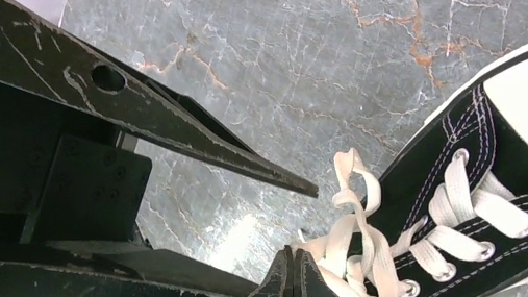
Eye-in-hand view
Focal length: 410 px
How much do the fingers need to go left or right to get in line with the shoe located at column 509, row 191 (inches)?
Best guess: 3.2 inches to the right.
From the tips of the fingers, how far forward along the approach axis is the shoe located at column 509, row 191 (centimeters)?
2.3 centimeters in the pointing direction.
